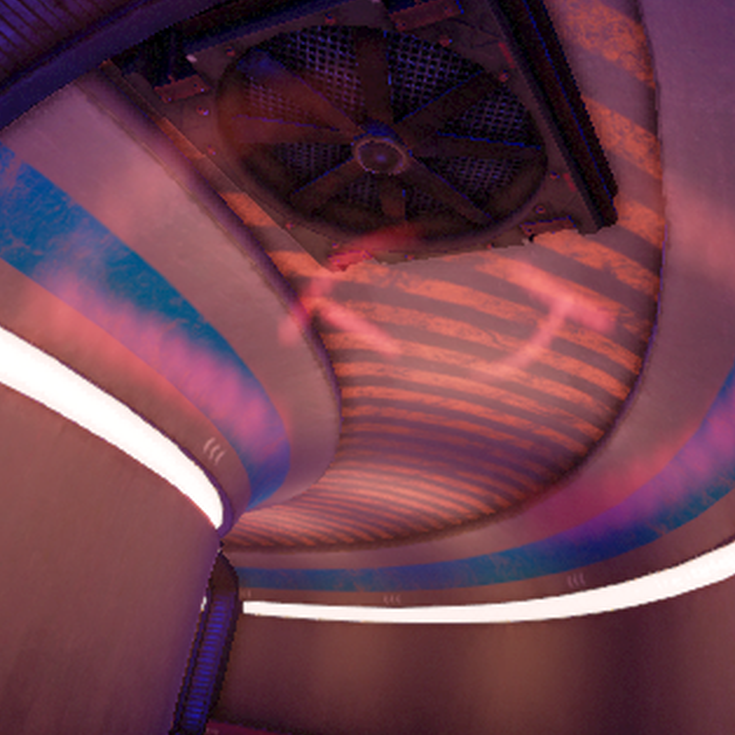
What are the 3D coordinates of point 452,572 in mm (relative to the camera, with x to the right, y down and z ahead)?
(4565, 10333, 38853)

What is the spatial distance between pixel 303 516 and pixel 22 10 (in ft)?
114

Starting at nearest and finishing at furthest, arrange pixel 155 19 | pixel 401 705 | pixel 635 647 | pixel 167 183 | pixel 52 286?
pixel 155 19 < pixel 167 183 < pixel 52 286 < pixel 635 647 < pixel 401 705

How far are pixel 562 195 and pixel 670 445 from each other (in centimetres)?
1033

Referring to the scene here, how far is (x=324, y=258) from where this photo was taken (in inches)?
560

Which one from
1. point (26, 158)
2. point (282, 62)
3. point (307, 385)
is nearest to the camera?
point (282, 62)

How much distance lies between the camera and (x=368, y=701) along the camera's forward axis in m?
42.9

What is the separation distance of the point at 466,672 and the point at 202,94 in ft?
108

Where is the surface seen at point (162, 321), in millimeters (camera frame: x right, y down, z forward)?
(-4138, -1008, 16007)

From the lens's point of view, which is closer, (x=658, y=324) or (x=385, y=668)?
(x=658, y=324)

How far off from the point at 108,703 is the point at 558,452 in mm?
14690

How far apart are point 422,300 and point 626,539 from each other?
43.2ft

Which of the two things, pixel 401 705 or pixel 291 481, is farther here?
pixel 401 705

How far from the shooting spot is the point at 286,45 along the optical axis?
10371mm

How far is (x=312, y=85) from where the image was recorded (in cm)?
1090

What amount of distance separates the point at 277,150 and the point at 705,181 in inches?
270

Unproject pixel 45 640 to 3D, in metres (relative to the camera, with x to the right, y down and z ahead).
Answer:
(-5.90, 5.03, 15.17)

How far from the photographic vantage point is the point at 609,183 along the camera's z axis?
12.0 m

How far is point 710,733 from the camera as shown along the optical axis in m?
19.2

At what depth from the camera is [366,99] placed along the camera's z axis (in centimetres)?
1068

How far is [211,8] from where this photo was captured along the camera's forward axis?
966cm

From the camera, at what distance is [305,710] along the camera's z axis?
152 ft

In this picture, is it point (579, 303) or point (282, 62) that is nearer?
point (282, 62)
